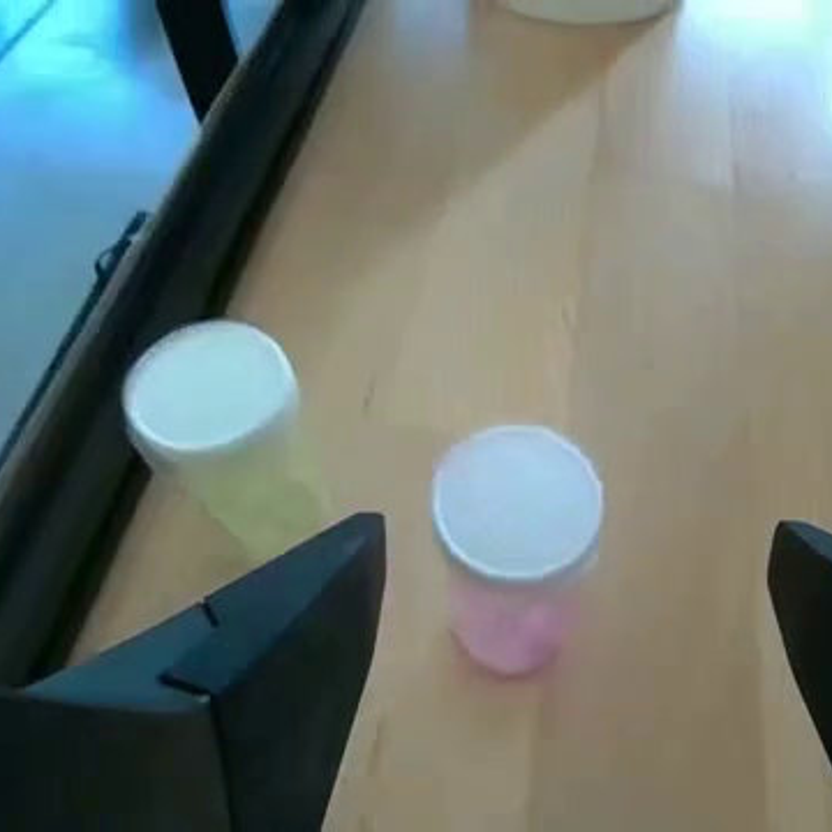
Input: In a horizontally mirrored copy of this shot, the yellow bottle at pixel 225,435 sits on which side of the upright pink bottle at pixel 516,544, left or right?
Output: Right.
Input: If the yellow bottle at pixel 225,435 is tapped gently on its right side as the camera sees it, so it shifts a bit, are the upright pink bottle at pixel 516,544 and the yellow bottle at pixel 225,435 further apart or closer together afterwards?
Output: Further apart.
